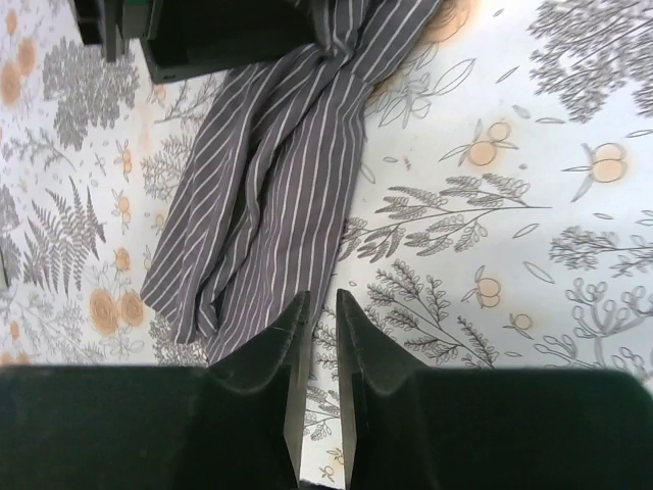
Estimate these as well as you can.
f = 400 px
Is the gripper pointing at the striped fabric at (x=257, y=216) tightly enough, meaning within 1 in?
No.
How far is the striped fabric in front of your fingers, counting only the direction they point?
Approx. 2.9 in.
